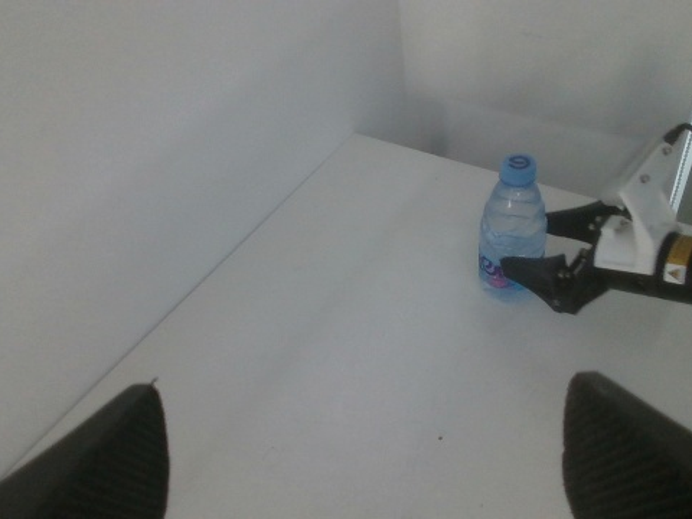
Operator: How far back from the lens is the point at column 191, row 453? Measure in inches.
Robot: approximately 25.6 in
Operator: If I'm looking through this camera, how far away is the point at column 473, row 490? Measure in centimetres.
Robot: approximately 56.3 cm
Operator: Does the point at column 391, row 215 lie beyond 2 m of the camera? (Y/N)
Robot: N
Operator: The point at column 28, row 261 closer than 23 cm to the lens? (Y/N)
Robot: N
